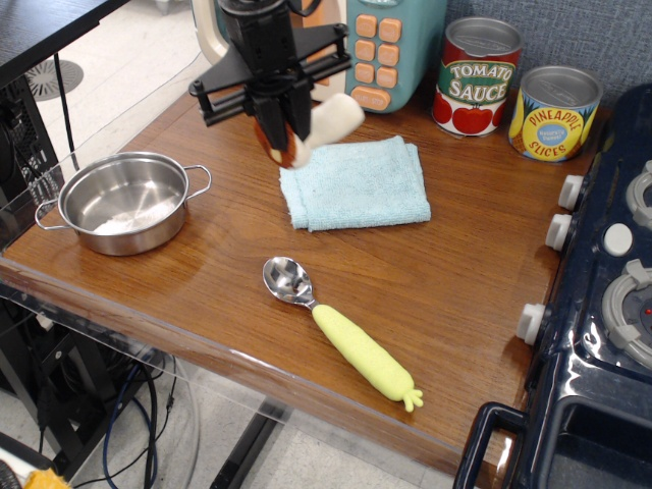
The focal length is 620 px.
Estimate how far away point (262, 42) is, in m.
0.35
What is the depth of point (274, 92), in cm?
38.9
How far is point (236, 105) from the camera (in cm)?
38.3
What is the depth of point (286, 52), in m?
0.36
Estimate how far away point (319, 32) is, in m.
0.38
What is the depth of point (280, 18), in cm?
34.6
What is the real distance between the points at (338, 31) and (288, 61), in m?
0.04
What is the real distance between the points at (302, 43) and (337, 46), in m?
0.02
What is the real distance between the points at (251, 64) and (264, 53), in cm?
1.0
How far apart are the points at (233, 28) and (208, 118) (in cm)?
5.6
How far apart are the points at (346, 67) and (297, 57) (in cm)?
4.2
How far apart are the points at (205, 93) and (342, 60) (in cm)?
9.1
